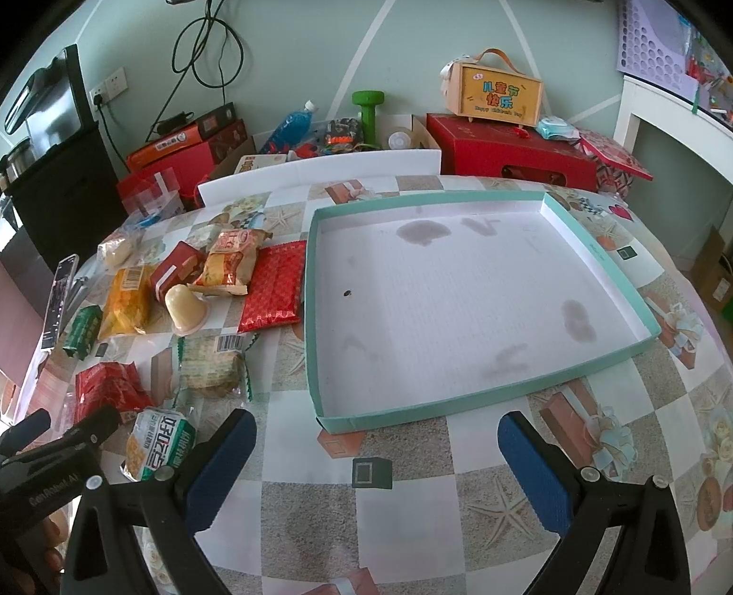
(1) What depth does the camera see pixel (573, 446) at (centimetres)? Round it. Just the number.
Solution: 14
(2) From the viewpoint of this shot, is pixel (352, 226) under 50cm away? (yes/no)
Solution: yes
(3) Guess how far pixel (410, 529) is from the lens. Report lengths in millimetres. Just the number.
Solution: 127
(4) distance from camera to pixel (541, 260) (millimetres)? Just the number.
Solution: 265
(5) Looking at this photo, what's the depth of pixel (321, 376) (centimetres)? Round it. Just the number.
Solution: 20
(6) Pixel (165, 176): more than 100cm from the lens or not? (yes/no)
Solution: no
